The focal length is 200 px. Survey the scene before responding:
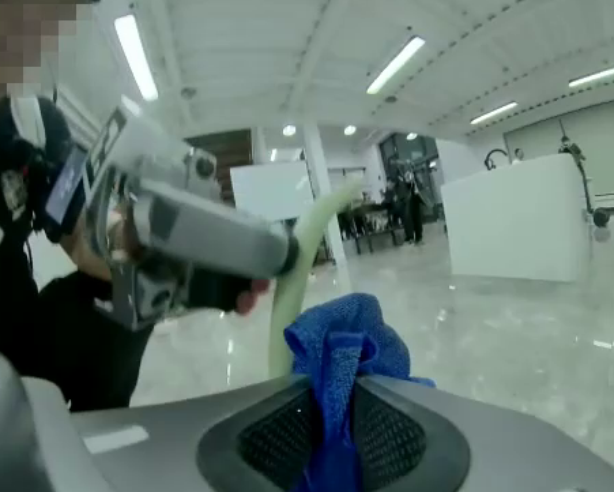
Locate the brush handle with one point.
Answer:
(292, 297)

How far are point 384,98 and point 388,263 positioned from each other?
3151mm

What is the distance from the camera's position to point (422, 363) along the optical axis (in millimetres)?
436

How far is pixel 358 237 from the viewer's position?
372.4cm

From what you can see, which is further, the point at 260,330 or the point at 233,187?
the point at 233,187

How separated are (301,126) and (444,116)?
3230 millimetres

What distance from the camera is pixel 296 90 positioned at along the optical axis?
110.59 inches

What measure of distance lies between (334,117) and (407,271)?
10.933 feet

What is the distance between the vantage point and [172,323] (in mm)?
1687

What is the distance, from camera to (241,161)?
12.655ft

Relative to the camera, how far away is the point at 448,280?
100.2 centimetres

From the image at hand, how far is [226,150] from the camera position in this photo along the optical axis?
3782 mm

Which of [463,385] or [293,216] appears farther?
[293,216]

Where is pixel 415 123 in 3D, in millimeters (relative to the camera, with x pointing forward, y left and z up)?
(3946, -2342, 2853)

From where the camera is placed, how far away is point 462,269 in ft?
3.32

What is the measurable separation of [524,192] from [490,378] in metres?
0.85

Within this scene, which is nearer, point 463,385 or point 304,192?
point 463,385

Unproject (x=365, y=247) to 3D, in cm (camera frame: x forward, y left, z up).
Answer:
(371.7, -108.4, -1.3)

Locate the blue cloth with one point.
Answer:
(336, 355)
